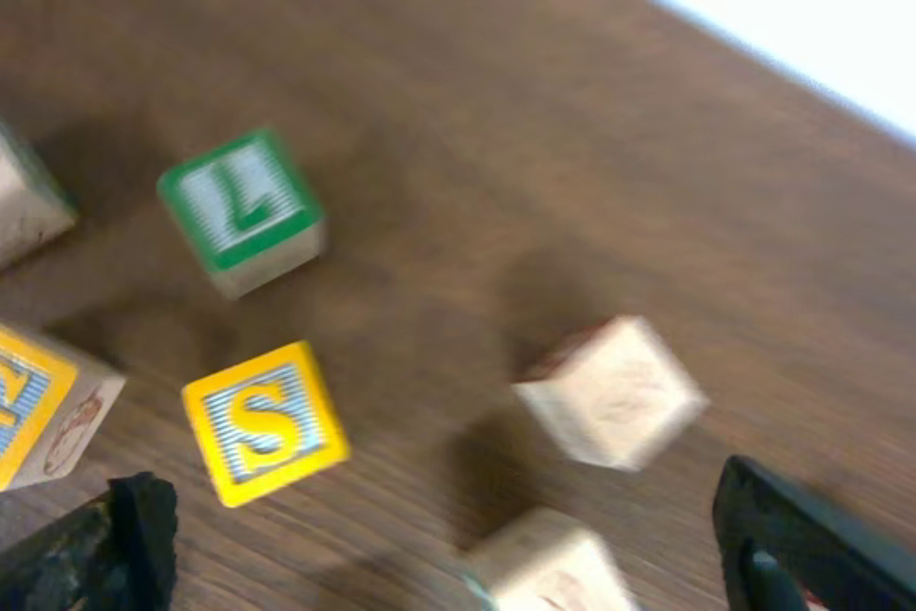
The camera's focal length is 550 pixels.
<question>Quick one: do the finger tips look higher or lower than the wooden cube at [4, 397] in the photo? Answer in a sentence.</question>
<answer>In the photo, the finger tips appear lower than the wooden cube at [4, 397].</answer>
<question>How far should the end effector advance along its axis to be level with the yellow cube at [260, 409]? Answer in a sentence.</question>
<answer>The approach depth from the fingertips to the yellow cube at [260, 409] is about 3.7 cm.</answer>
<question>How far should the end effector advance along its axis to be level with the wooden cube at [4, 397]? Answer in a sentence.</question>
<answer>The approach depth from the fingertips to the wooden cube at [4, 397] is about 3.0 cm.</answer>
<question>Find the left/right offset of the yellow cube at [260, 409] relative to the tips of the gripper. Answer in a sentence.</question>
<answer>The lateral offset of the yellow cube at [260, 409] from the gripper fingertips is 3.9 cm to the left.</answer>
